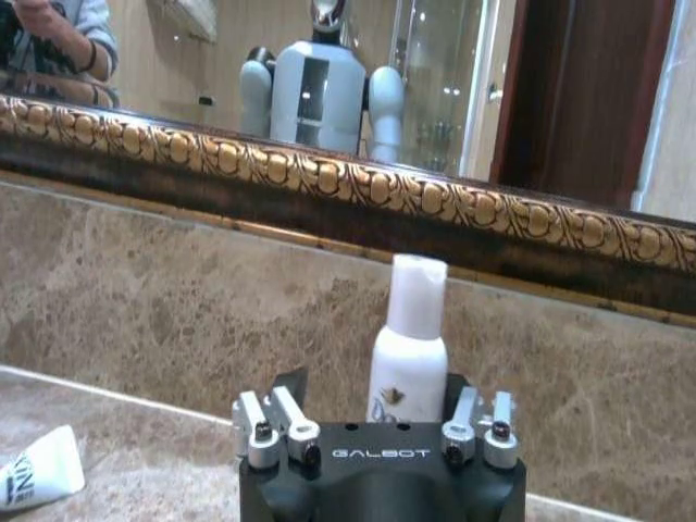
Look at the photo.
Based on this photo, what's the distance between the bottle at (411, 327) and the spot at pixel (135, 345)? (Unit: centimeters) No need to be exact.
around 24 centimeters
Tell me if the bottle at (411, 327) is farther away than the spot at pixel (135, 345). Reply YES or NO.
NO
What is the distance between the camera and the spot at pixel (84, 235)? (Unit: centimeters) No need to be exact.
around 29 centimeters
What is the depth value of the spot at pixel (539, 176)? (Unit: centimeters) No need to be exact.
around 109 centimeters
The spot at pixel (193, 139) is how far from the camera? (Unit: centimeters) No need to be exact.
around 27 centimeters
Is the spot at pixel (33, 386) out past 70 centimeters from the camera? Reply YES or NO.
NO
